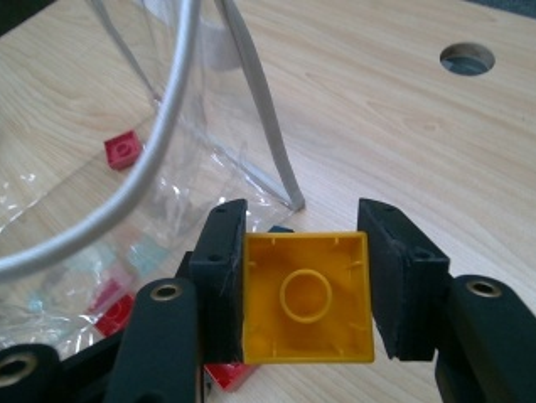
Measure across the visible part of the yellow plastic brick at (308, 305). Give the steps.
Real size ≈ 3.0 cm
Edges: (308, 233), (308, 361)
Size in the image = 361 - 233 = 128 px
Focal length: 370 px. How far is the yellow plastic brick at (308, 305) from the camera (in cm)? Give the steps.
Distance from the camera = focal length × real size / size in the image = 370 × 3.0 / 128 = 8.7 cm
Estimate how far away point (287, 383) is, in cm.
23.7
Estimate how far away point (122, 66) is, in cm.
43.8
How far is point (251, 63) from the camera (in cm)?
17.7
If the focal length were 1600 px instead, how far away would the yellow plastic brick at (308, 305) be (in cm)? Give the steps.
Distance from the camera = focal length × real size / size in the image = 1600 × 3.0 / 128 = 37.5 cm
